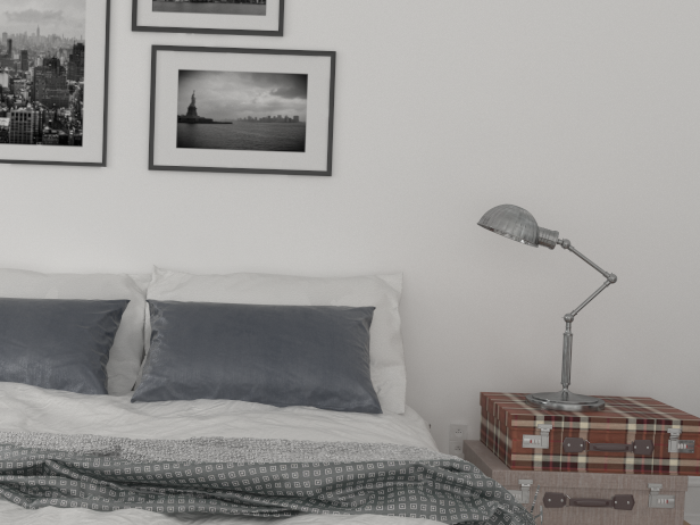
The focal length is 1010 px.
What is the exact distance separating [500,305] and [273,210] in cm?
98

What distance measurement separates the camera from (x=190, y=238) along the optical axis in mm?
3953

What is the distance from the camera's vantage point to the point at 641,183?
4.08 metres

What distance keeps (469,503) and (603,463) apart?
54.3 inches

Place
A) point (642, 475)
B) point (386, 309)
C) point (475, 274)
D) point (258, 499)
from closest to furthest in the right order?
1. point (258, 499)
2. point (642, 475)
3. point (386, 309)
4. point (475, 274)

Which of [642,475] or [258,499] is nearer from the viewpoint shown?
[258,499]

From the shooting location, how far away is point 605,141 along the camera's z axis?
13.4 feet

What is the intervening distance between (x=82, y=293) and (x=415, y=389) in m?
1.36

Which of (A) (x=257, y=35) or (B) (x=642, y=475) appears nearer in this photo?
(B) (x=642, y=475)

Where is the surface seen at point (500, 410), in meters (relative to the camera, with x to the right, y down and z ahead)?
(0.52, 0.51, 3.50)

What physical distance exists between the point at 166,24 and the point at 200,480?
232 centimetres

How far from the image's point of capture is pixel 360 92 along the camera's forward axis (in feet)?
13.1

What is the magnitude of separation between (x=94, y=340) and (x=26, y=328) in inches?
9.1

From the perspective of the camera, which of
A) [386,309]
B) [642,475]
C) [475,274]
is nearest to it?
[642,475]

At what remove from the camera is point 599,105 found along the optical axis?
160 inches

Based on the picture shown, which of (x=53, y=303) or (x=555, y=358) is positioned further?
(x=555, y=358)

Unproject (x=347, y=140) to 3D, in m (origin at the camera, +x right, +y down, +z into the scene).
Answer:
(-0.01, -0.48, 3.99)

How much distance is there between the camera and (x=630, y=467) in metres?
3.38

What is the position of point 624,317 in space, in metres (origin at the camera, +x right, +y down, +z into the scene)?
(1.09, 0.22, 4.09)

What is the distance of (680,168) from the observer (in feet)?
13.4

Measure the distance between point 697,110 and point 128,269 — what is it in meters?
2.33

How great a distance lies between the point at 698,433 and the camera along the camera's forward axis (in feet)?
11.1

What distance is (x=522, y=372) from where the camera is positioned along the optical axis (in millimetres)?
4065
